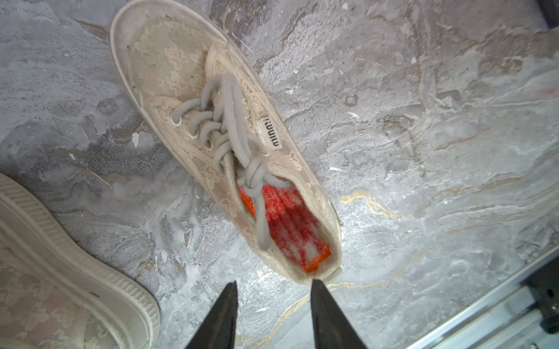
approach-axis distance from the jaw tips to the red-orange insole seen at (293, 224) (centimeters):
4.2
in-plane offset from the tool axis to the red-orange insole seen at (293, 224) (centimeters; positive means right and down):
[1.3, -0.3]
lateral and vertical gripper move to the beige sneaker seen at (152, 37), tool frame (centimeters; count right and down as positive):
[-8.7, -11.0]
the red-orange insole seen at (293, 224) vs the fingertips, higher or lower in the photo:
higher
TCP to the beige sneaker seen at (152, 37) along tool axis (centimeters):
10.6
